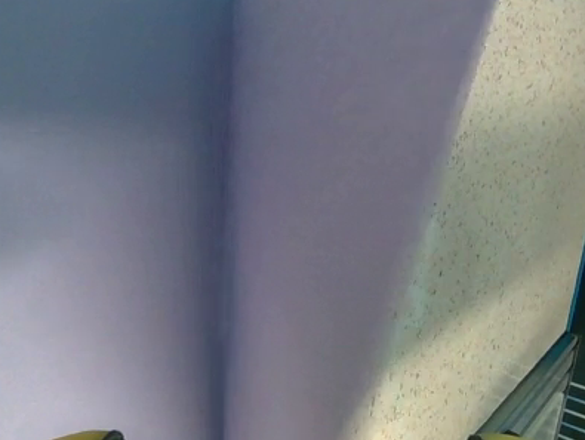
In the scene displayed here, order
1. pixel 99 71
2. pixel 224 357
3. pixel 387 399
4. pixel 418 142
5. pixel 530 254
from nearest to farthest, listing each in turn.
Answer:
pixel 99 71 < pixel 224 357 < pixel 418 142 < pixel 387 399 < pixel 530 254

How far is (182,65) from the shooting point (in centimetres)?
14.8

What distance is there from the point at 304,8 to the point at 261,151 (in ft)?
0.15

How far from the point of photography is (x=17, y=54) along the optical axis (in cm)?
11.5

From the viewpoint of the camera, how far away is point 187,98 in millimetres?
151

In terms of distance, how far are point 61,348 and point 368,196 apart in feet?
0.44

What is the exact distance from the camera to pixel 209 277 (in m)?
0.17

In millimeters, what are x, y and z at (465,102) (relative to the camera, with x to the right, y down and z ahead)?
(85, -57, 286)

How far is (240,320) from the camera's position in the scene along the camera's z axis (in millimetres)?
186

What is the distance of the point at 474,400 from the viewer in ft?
1.33

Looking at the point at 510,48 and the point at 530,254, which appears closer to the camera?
the point at 510,48

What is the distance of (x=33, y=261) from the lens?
0.13m

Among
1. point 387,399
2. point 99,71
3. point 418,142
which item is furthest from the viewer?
point 387,399

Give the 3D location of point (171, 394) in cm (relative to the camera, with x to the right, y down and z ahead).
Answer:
(-3.6, 5.2, 16.7)

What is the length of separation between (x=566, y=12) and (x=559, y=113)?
6.9 cm

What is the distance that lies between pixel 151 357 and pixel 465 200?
20.9cm

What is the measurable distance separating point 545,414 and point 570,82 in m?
0.37

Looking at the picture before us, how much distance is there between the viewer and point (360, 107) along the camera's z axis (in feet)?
0.70

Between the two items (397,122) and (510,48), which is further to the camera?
(510,48)

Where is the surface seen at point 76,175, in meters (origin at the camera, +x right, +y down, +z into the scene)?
(-0.049, -0.010, 0.130)

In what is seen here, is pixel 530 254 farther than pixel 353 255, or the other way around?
pixel 530 254

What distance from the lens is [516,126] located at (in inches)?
13.79
